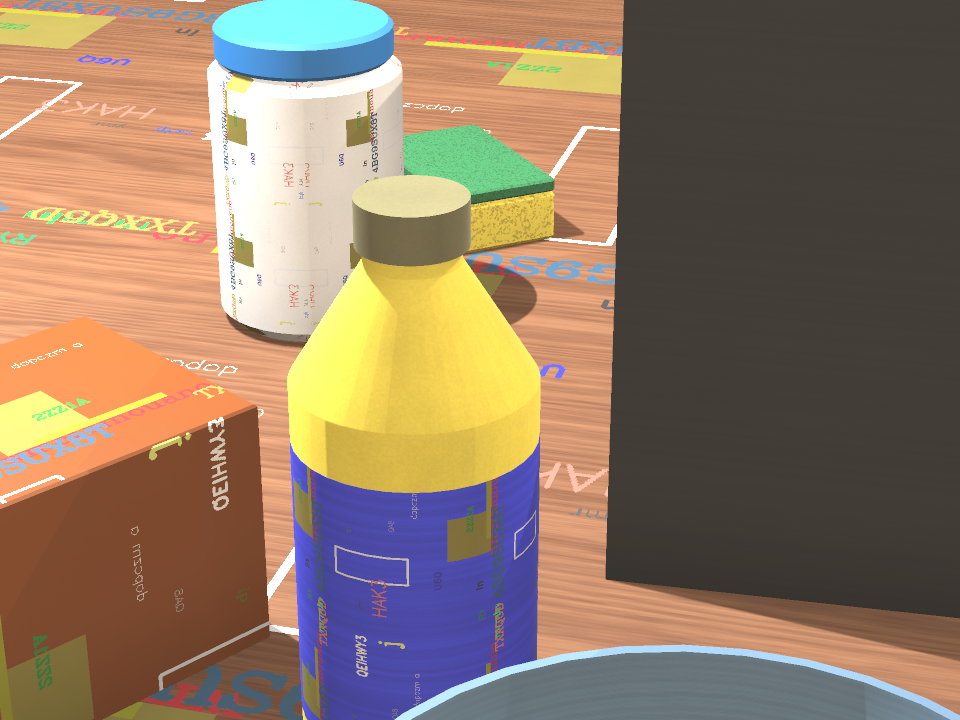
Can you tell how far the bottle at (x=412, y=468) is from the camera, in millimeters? 496 mm
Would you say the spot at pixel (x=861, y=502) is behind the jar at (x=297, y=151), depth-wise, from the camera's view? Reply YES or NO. NO
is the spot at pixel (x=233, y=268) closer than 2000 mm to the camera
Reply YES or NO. YES
